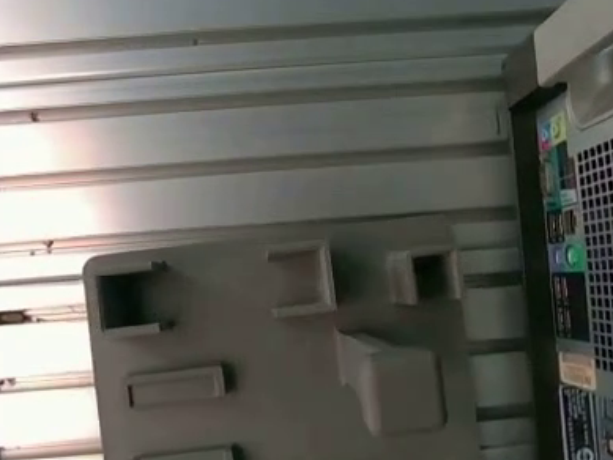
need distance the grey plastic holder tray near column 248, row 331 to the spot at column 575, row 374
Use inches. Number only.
7.1
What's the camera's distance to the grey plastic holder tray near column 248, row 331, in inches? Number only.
14.1
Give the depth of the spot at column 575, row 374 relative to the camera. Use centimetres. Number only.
33.9
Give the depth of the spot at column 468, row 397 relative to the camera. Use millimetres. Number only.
367
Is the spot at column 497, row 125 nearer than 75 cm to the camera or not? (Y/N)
Y
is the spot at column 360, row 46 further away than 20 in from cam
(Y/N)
N
